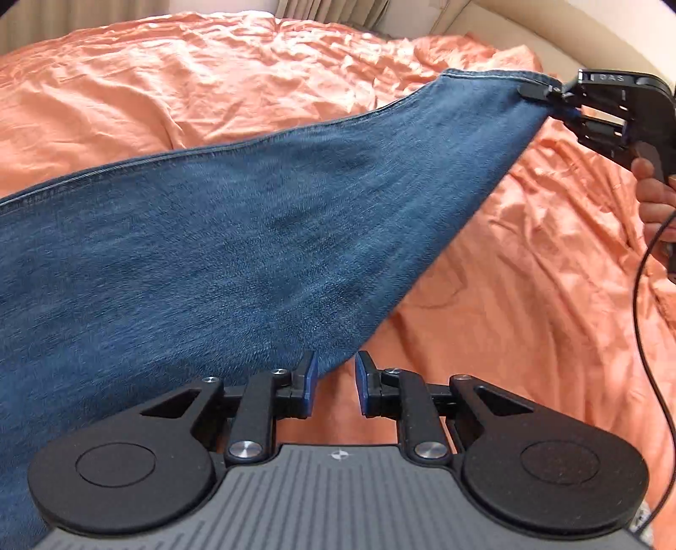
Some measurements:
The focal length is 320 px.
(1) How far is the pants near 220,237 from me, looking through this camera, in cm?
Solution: 20.7 cm
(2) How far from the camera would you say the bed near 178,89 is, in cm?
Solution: 30.0 cm
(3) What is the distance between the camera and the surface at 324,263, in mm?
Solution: 218 mm
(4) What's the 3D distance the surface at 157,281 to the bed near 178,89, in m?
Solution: 0.283 m
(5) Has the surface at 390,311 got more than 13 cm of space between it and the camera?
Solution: yes
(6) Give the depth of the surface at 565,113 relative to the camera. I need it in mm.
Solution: 209 mm
